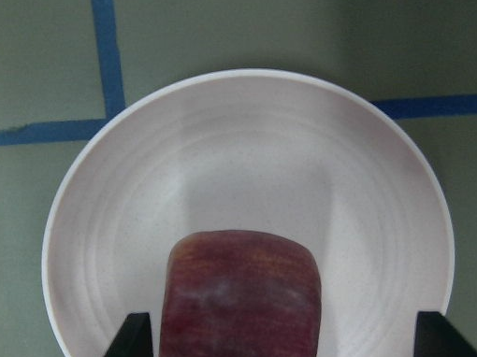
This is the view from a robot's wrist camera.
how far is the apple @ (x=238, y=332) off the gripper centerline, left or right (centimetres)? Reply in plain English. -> The side offset from the fingertips to the apple @ (x=238, y=332) works out to 1.6 cm to the left.
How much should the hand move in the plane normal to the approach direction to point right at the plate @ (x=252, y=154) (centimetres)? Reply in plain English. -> To center the plate @ (x=252, y=154) on the tool axis, the gripper moves 1.2 cm to the left and 5.7 cm up.
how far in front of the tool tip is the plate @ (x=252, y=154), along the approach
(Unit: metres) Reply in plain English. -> The gripper's remaining advance to be level with the plate @ (x=252, y=154) is 0.067 m.
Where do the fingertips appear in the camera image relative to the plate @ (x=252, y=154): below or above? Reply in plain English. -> The fingertips appear below the plate @ (x=252, y=154) in the camera image.
